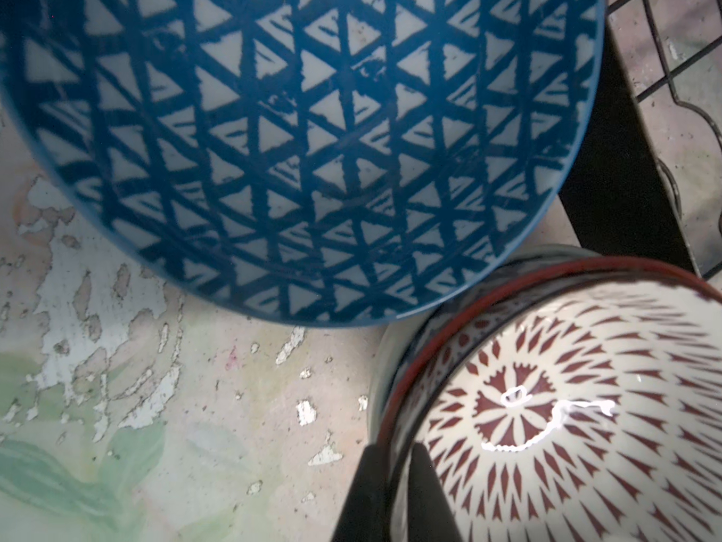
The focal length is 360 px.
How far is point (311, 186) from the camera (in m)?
0.111
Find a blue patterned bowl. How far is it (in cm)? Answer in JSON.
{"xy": [297, 90], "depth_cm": 11.1}
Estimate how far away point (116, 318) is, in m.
0.151
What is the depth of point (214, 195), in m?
0.092
